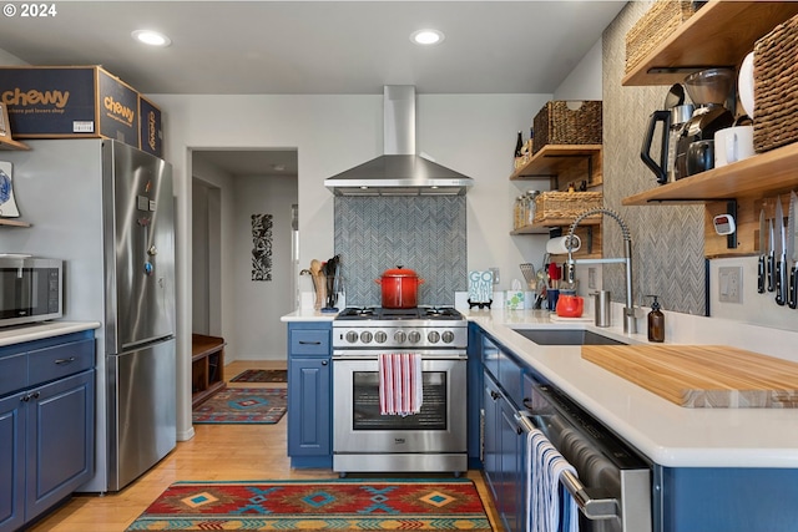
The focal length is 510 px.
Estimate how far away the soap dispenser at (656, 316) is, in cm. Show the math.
Opposite edges: (656, 295), (655, 342)
Actual size ≈ 17.9 cm
Size in the image = √((656 - 655)² + (342 - 295)²) = 47 px
Distance = focal length · actual size / size in the image = 510 · 17.9 / 47 = 194.2 cm
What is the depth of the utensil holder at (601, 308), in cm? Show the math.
Opposite edges: (602, 290), (603, 327)
Actual size ≈ 17.3 cm
Size in the image = √((603 - 602)² + (327 - 290)²) = 37 px
Distance = focal length · actual size / size in the image = 510 · 17.3 / 37 = 238.5 cm
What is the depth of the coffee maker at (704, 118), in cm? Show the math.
Opposite edges: (713, 69), (699, 173)
Actual size ≈ 30.3 cm
Size in the image = √((713 - 699)² + (173 - 69)²) = 105 px
Distance = focal length · actual size / size in the image = 510 · 30.3 / 105 = 147.2 cm
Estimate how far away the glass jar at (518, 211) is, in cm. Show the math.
Opposite edges: (518, 196), (519, 228)
Actual size ≈ 21.7 cm
Size in the image = √((519 - 518)² + (228 - 196)²) = 32 px
Distance = focal length · actual size / size in the image = 510 · 21.7 / 32 = 345.8 cm
